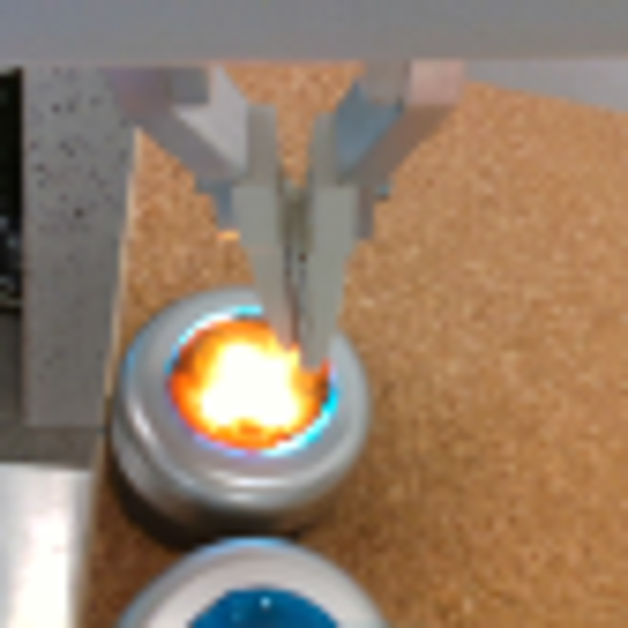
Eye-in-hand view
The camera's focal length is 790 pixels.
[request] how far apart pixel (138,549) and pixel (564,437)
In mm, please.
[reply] About 148 millimeters apart.
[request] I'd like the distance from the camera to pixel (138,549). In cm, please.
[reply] It's 21.2 centimeters away.
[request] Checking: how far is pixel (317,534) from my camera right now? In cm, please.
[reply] About 22.9 centimeters.
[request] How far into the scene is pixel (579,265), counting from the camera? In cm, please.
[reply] 33.0 centimeters from the camera.
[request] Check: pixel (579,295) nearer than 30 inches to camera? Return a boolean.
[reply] True
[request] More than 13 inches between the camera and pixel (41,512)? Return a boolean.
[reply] True
